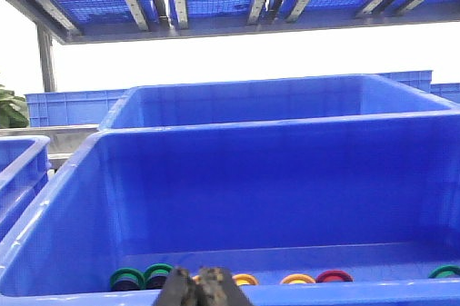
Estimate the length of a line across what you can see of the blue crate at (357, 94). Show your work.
True size ≈ 42.5 cm
Edge pixels: (112, 108), (419, 91)
Size in the image = sqrt((419 - 112)^2 + (108 - 91)^2) = 307 px
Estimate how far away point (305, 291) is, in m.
0.207
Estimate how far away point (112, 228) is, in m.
0.510
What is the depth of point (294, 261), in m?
0.523
